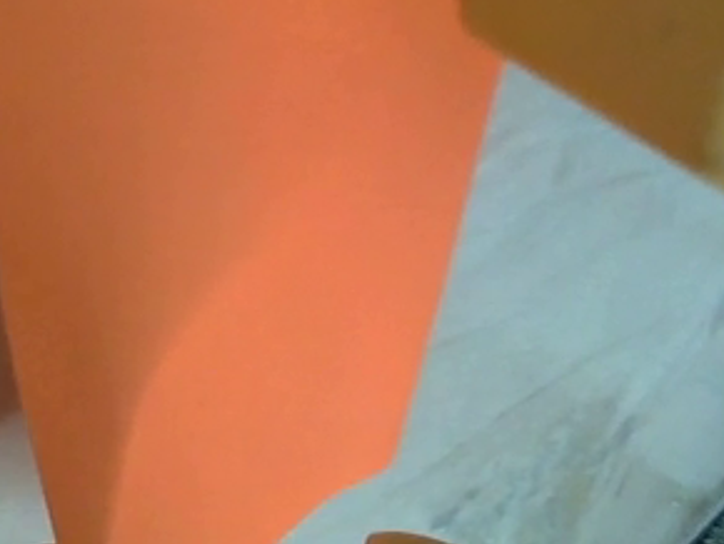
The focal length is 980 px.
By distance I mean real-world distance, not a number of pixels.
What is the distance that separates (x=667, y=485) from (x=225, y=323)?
25.8cm

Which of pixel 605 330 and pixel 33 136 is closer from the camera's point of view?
pixel 33 136

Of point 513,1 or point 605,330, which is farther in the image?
point 605,330

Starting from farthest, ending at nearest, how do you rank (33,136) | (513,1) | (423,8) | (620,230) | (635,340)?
(635,340) > (620,230) > (423,8) > (513,1) > (33,136)

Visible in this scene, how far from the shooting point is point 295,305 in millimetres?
136

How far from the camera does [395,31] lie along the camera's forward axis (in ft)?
0.422

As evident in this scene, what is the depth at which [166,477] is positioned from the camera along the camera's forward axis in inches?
5.02

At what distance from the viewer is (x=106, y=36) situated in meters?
0.093

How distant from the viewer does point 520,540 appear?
0.834 feet

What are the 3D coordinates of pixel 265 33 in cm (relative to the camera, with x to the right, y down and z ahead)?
(-1.1, -2.7, 11.1)

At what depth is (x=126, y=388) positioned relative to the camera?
0.376 ft

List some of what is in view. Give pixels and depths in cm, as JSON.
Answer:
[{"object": "sheet", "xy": [223, 131], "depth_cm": 11.1}]

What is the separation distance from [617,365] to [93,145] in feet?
0.605

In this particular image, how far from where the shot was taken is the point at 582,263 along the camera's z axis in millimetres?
211

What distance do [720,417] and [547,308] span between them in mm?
183

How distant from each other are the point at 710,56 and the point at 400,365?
8.3 cm

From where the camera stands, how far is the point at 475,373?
7.61 inches

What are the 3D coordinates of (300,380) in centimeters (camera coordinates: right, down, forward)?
(-0.9, 1.6, 14.4)
